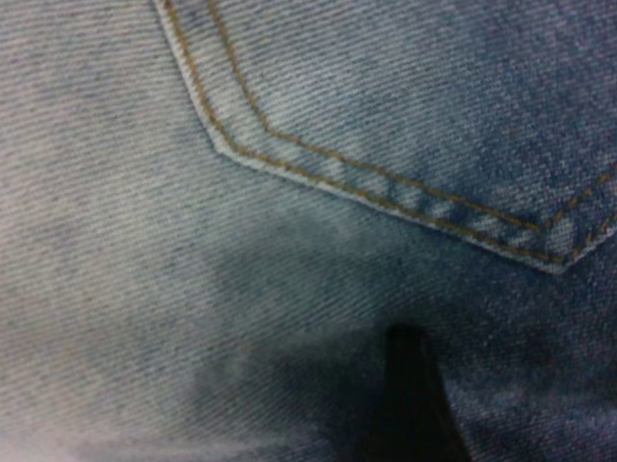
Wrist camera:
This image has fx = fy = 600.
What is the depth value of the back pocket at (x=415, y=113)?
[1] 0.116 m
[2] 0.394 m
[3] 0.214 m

1

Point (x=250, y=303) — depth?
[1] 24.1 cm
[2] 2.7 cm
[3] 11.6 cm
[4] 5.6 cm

3

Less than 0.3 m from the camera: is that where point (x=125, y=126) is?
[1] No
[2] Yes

2

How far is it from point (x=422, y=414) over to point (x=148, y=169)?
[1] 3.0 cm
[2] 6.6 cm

2

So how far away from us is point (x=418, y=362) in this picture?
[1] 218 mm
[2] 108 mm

2

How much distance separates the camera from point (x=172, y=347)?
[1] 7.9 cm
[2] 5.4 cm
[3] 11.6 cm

3

